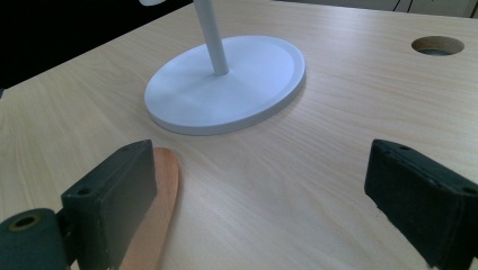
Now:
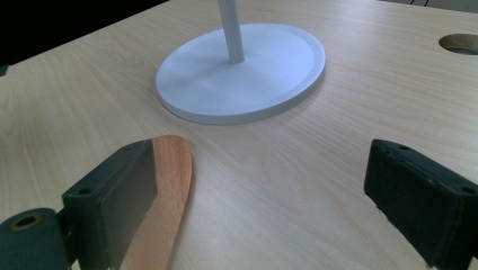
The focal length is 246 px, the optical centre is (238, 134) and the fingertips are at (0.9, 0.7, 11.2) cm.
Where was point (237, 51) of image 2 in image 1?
[220, 63]
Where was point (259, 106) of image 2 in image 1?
[243, 115]
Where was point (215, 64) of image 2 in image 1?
[201, 77]
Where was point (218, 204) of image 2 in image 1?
[203, 211]
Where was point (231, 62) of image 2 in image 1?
[216, 74]
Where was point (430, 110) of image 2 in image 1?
[404, 110]
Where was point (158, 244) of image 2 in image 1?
[146, 253]
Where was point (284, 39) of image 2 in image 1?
[265, 50]
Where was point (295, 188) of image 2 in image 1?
[277, 191]
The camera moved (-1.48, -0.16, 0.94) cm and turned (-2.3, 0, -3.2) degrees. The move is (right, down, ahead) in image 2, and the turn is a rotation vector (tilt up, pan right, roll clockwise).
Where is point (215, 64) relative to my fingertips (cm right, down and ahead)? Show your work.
In image 1: (201, 77)
Lens distortion: small
Corrected for the turn = (201, 77) rotated by (2.3, 0, 3.2) degrees = (204, 64)
Shift in x = 204 - 215 = -11 px
Pixels from centre = 204 - 238 = -34 px
Depth = (focal length · move right - pixels from centre · move ahead) / shift = (246 · (-1.48) - (-34) · 0.94) / (-11) = (-364.08 - (-31.96)) / (-11) = -332.12 / (-11) = 30.2 cm
Right of the camera = (x - centre x) · depth / focal length = (215 - 238) · 30.2 / 246 = -2.8 cm
Down from the camera = (y - centre y) · depth / focal length = (64 - 134) · 30.2 / 246 = -8.6 cm
Offset = (right, down, depth) - fingertips = (-2.8, -8.6, 30.2) - (0.9, 0.7, 11.2) = (-3.7, -9.3, 19.0) cm
Between the fingers? no
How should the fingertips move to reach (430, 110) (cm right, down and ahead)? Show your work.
In image 1: (404, 110)
Lens distortion: small
Corrected for the turn = (404, 110) rotated by (2.3, 0, 3.2) degrees = (406, 109)
Shift in x = 406 - 430 = -24 px
Pixels from centre = 406 - 238 = 168 px
Depth = (focal length · move right - pixels from centre · move ahead) / shift = (246 · (-1.48) - 168 · 0.94) / (-24) = (-364.08 - 157.92) / (-24) = -522 / (-24) = 21.8 cm
Right of the camera ≈ 17.2 cm
Down from the camera ≈ -2.1 cm
Offset = (right, down, depth) - fingertips = (17.2, -2.1, 21.8) - (0.9, 0.7, 11.2) = (16.3, -2.8, 10.6) cm
Between the fingers? no
